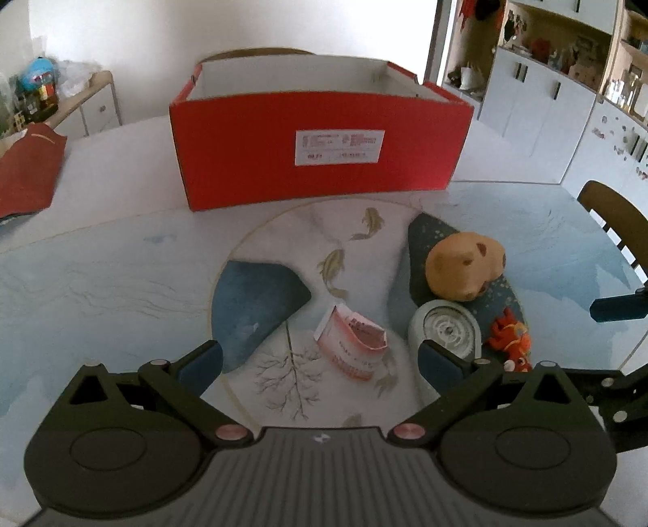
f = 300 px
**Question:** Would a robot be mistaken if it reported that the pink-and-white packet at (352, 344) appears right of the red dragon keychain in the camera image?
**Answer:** yes

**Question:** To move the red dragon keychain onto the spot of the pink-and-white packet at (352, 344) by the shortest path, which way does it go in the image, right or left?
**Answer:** left

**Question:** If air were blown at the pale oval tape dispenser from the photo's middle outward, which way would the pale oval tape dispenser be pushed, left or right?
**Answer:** right

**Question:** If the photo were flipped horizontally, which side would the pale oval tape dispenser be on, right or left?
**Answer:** left

